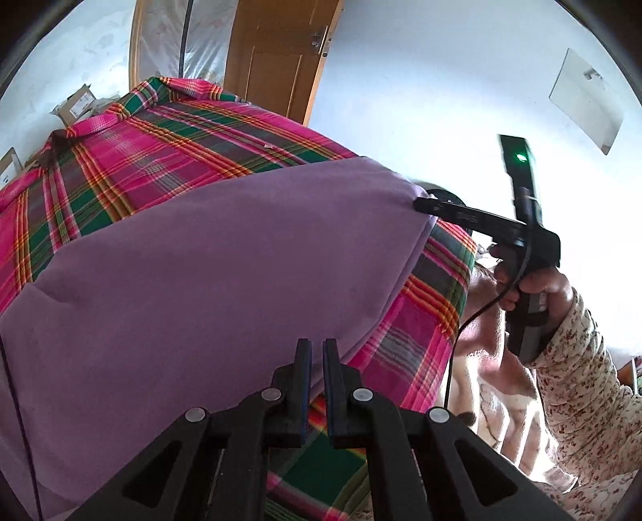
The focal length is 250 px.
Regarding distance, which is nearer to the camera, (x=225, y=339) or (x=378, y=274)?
(x=225, y=339)

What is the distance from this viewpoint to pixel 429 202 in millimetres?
250

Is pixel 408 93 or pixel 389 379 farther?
pixel 408 93

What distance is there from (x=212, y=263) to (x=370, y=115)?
1.433 m

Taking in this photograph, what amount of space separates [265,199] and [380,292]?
120 mm

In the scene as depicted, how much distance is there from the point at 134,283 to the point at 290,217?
12.7 centimetres

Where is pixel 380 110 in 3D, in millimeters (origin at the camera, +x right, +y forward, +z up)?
(347, 1103, 963)

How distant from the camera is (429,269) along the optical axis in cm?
22.8

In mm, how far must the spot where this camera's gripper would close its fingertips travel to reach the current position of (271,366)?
29

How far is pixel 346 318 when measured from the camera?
0.528 feet

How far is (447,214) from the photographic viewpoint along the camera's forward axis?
0.202 m

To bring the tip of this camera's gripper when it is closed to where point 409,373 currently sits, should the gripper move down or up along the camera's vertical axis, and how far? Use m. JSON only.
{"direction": "down", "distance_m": 0.031}

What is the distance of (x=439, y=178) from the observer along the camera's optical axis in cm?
116.5

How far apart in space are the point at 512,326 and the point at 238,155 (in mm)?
374

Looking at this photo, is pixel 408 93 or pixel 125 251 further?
pixel 408 93

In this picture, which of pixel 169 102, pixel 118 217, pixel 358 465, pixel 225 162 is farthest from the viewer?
pixel 169 102

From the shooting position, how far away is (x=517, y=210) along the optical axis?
6.00 inches

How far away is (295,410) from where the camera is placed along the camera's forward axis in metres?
0.072

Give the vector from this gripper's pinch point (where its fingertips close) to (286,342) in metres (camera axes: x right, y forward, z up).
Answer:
(-0.018, 0.011, -0.001)

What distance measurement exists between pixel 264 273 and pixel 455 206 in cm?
17.7

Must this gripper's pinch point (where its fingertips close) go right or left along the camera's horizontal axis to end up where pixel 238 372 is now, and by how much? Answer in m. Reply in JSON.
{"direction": "left", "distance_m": 0.043}

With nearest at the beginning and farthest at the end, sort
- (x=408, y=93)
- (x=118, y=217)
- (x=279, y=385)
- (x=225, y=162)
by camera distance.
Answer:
(x=279, y=385)
(x=118, y=217)
(x=225, y=162)
(x=408, y=93)

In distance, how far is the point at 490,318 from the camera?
0.485 metres

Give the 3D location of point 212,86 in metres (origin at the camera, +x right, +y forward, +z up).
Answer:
(-0.248, 0.400, 0.458)

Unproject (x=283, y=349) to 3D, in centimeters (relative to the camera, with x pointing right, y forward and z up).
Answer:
(-2.0, 13.9, -3.9)

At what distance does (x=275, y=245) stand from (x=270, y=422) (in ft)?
0.419

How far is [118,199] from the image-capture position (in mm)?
188
